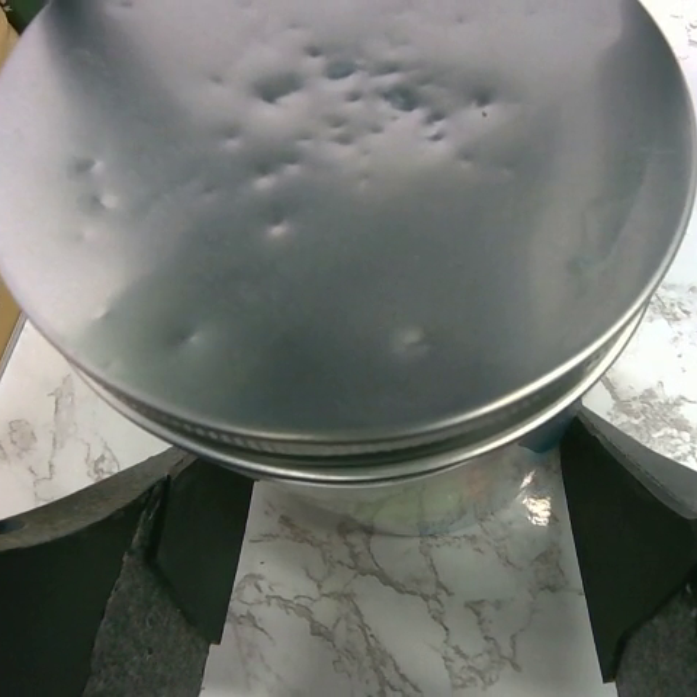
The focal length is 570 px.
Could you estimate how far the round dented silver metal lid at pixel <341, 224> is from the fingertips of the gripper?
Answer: 94 mm
